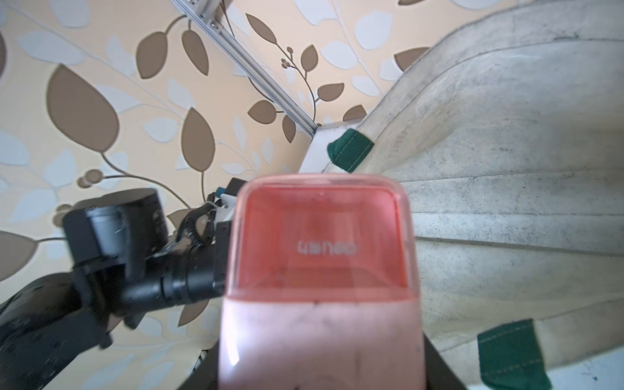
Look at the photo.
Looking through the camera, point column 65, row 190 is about 17 in away.
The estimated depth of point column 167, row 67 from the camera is 21 in.
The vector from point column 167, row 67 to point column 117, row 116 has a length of 6 in.
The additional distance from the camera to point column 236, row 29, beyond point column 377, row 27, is 7 in.
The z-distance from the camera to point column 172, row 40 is 21 in.
